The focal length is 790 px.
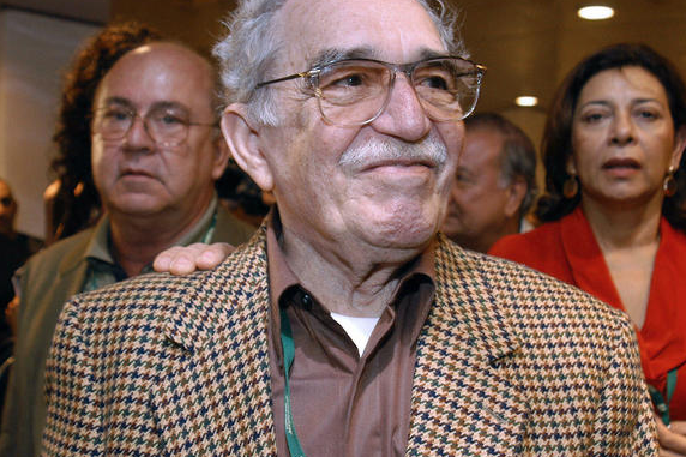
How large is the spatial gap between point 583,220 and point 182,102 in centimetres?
123

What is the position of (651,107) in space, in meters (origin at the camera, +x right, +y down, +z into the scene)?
(0.92, -0.36, 2.31)

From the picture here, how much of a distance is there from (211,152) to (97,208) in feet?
2.01

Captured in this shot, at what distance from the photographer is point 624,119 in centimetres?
231

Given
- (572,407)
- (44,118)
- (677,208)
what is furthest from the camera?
(44,118)

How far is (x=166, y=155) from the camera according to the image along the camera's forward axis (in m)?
2.12

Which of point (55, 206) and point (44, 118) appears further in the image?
point (44, 118)

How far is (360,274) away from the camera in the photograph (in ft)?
4.81

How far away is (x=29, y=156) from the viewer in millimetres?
6707

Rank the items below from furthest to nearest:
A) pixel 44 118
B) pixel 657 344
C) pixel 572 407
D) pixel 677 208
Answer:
pixel 44 118 > pixel 677 208 > pixel 657 344 > pixel 572 407

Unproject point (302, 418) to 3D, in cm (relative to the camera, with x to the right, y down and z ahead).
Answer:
(-7, 33, 137)

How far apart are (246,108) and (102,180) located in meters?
0.74

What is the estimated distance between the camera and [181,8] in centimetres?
600

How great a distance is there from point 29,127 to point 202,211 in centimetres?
507

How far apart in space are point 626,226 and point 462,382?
1208 millimetres

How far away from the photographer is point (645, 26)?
633 cm

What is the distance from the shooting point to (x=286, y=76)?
1.48 metres

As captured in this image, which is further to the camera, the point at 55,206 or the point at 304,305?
the point at 55,206

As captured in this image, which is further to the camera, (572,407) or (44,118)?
(44,118)

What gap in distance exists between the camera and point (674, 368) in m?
2.00

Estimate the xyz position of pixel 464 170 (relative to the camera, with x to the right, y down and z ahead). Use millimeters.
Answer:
(509, -241, 3275)

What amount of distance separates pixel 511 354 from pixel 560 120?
1.30m

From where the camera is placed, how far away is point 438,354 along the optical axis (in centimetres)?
137
